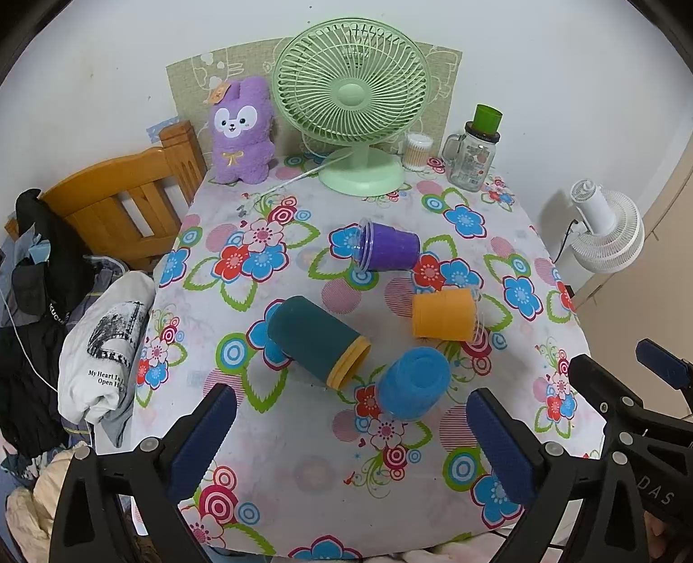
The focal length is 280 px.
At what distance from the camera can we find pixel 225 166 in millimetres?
489

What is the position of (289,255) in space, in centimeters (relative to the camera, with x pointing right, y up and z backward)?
(-8.7, 4.1, -42.0)

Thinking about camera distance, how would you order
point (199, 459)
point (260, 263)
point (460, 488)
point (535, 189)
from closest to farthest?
point (199, 459)
point (460, 488)
point (260, 263)
point (535, 189)

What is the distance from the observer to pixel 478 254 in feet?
1.416

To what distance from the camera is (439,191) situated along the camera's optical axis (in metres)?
0.527

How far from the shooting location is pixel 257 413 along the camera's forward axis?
28.6 cm

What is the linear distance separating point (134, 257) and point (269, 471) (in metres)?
0.831

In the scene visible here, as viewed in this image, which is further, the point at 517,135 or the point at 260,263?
the point at 517,135

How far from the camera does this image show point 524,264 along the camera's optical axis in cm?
42.6

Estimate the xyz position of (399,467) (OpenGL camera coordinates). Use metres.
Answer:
(0.059, -0.204, -0.252)

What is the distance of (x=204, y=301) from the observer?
37.0 centimetres

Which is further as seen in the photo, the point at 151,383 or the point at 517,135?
the point at 517,135

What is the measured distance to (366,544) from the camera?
0.198 m

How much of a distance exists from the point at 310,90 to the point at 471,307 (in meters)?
0.344

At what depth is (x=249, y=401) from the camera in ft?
0.961

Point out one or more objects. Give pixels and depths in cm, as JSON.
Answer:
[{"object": "green cup", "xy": [487, 118], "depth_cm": 40.3}]

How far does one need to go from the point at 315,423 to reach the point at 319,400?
0.028 meters

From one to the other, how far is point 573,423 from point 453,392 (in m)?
0.215
